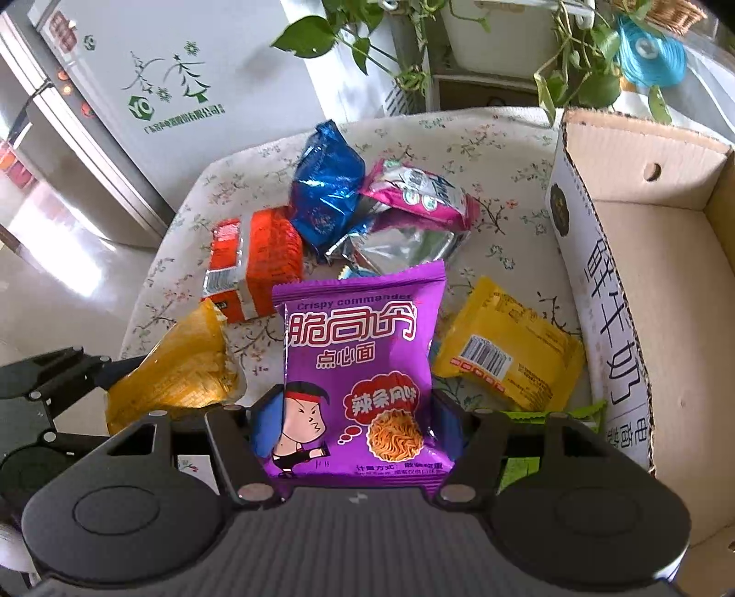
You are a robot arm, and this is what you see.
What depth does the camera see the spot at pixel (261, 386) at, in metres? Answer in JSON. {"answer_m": 0.223}
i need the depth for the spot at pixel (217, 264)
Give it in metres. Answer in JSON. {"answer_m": 0.248}
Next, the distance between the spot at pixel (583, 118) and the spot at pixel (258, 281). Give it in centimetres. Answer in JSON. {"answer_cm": 25.2}
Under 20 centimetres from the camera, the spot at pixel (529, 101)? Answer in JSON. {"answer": false}
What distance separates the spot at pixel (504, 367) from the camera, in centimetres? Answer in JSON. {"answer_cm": 16.9}
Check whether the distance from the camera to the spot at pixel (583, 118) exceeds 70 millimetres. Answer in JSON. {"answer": true}
